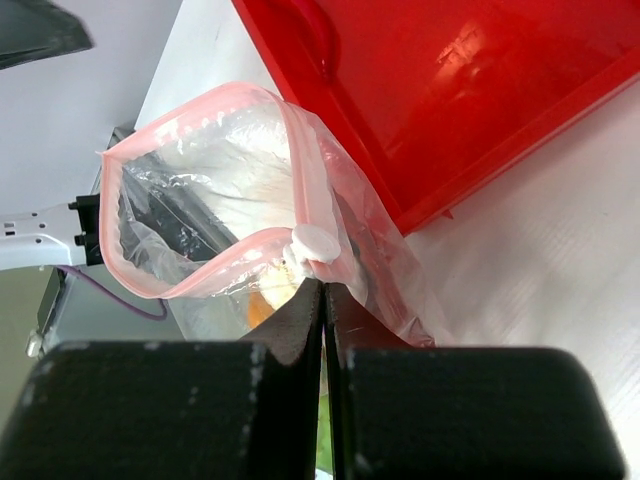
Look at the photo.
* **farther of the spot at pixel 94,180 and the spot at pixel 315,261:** spot at pixel 94,180
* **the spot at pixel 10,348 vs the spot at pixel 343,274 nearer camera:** spot at pixel 343,274
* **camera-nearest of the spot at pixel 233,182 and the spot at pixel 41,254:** spot at pixel 233,182
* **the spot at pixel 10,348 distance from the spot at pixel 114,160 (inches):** 40.7
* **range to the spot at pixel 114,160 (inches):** 9.9
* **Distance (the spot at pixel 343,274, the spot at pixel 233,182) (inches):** 4.4
